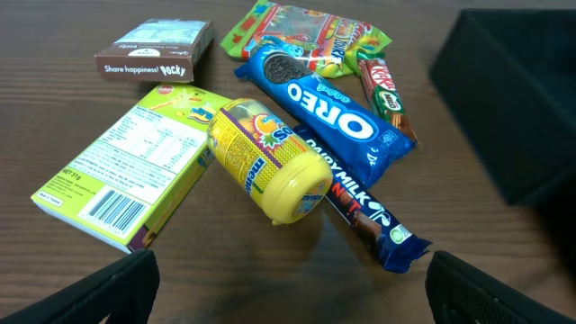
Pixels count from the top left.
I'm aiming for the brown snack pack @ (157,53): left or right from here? left
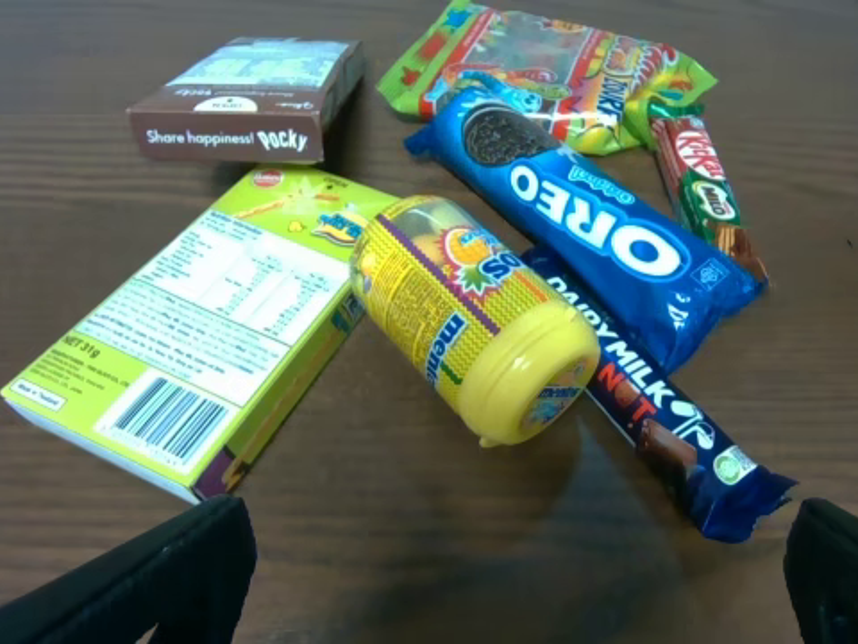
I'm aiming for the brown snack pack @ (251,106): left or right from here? left
